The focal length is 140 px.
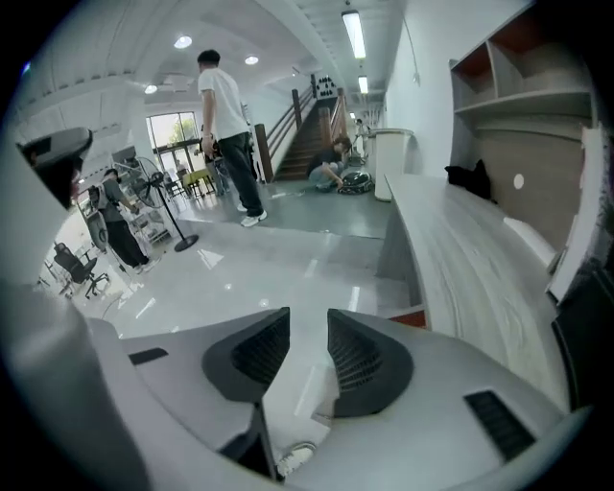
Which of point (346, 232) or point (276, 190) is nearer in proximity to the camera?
point (346, 232)

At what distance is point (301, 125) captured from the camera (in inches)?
154.49

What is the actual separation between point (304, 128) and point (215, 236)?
407.3 cm

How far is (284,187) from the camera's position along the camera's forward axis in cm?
256.5

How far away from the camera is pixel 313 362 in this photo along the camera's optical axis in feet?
2.041

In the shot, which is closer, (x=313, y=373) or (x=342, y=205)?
(x=313, y=373)

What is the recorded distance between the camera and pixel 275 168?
3.208 meters

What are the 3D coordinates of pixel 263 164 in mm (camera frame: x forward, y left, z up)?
(2897, 1022, 1699)

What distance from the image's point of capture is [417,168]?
127.6 cm

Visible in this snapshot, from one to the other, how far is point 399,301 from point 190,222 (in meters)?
2.795

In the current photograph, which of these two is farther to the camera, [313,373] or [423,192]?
[313,373]

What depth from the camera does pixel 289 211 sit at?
1.551 m

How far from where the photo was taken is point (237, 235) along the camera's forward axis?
1533 millimetres

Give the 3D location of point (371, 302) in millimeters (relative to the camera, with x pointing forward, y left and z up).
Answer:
(871, -409, -404)

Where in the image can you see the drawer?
(408,316)

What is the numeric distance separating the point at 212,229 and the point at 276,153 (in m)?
2.526

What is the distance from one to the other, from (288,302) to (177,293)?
1117 millimetres

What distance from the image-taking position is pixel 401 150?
119.6 cm
